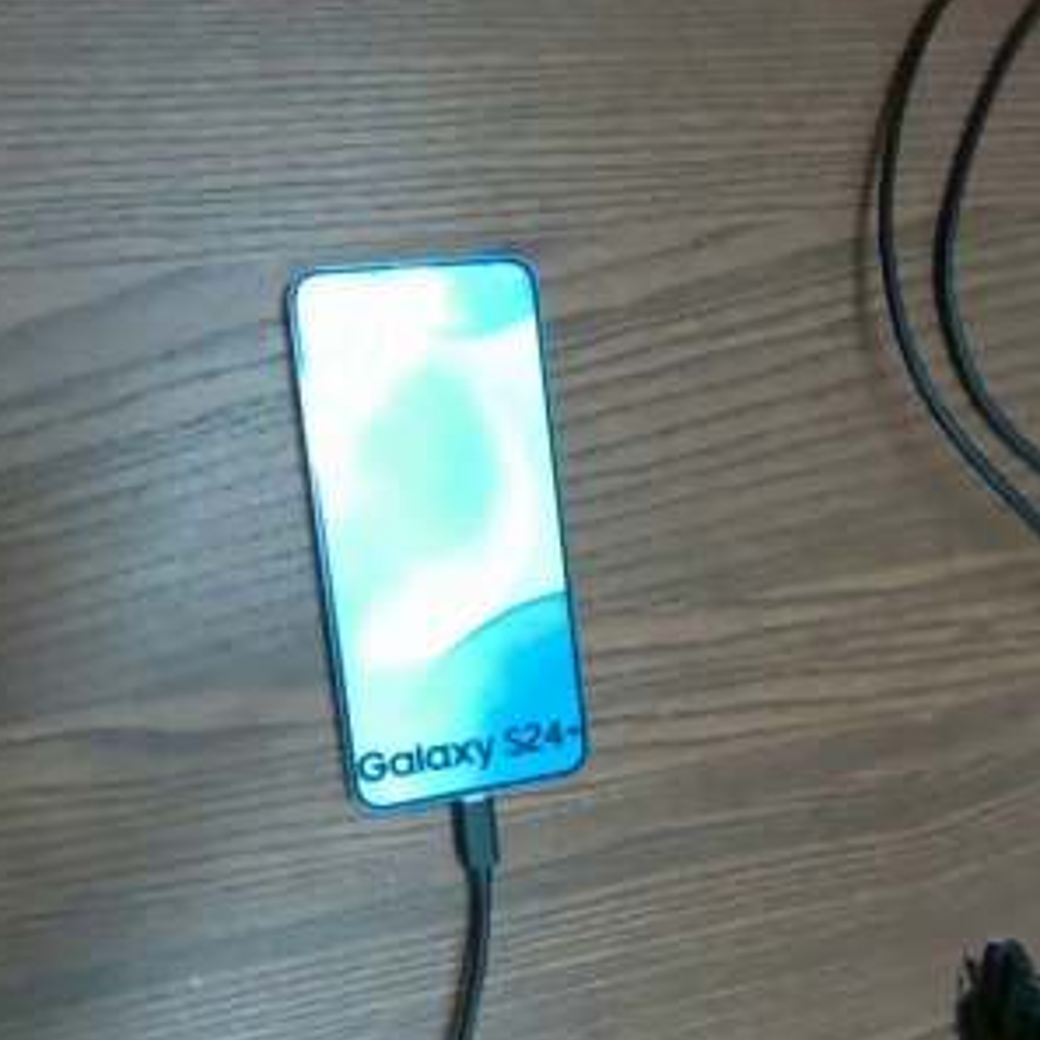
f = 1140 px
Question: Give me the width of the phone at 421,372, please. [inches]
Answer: About 2.9 in, judging by the image.

